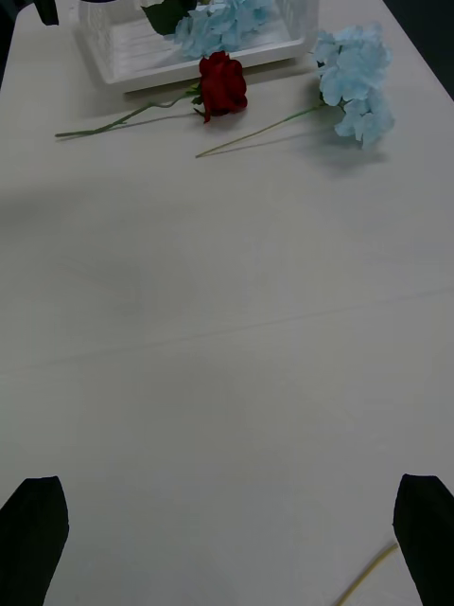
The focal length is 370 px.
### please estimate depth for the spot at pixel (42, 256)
49.6 centimetres.

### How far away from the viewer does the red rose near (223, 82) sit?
53.4 centimetres.

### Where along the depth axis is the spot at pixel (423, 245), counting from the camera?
43.3 centimetres.

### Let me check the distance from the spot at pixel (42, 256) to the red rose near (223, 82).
35.5 centimetres.

